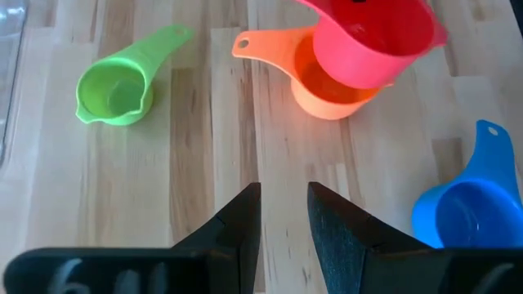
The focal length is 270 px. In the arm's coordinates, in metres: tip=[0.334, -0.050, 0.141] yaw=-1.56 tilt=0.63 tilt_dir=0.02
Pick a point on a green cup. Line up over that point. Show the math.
Green cup: at (113, 89)
Spot straight below the gripper: (275, 213)
Error right in the image ≈ -0.164 m
Error up in the image ≈ 0.121 m
Image right, in the arm's axes = (cos(yaw), sin(yaw)) = (cos(-1.56), sin(-1.56)) = (0.011, -1.000)
Image up, in the arm's axes = (-sin(yaw), cos(yaw)) = (1.000, 0.011)
Move = error right · image right + error up · image up = -0.164 · (0.011, -1.000) + 0.121 · (1.000, 0.011) = (0.119, 0.165) m
Goal = tip + move = (0.334, -0.050) + (0.119, 0.165) = (0.453, 0.115) m
Length of the move = √(0.119² + 0.165²) = 0.203 m
Lined up to begin with (within 0.02 m)? 0.203 ≥ 0.02, so no
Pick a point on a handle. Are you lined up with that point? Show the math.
Handle: at (491, 166)
Spot straight below the gripper: (275, 213)
Error right in the image ≈ 0.184 m
Error up in the image ≈ 0.036 m
Image right, in the arm's axes = (cos(yaw), sin(yaw)) = (cos(-1.56), sin(-1.56)) = (0.011, -1.000)
Image up, in the arm's axes = (-sin(yaw), cos(yaw)) = (1.000, 0.011)
Move = error right · image right + error up · image up = 0.184 · (0.011, -1.000) + 0.036 · (1.000, 0.011) = (0.038, -0.184) m
Goal = tip + move = (0.334, -0.050) + (0.038, -0.184) = (0.372, -0.234) m
Length of the move = √(0.038² + (-0.184)²) = 0.188 m
Lined up (within 0.02 m)? 0.188 ≥ 0.02, so no
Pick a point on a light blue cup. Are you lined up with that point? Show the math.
Light blue cup: at (467, 211)
Spot straight below the gripper: (275, 213)
Error right in the image ≈ 0.182 m
Error up in the image ≈ 0.000 m
Image right, in the arm's axes = (cos(yaw), sin(yaw)) = (cos(-1.56), sin(-1.56)) = (0.011, -1.000)
Image up, in the arm's axes = (-sin(yaw), cos(yaw)) = (1.000, 0.011)
Move = error right · image right + error up · image up = 0.182 · (0.011, -1.000) + 0.000 · (1.000, 0.011) = (0.002, -0.182) m
Goal = tip + move = (0.334, -0.050) + (0.002, -0.182) = (0.336, -0.232) m
Length of the move = √(0.002² + (-0.182)²) = 0.182 m
Lined up (within 0.02 m)? 0.182 ≥ 0.02, so no
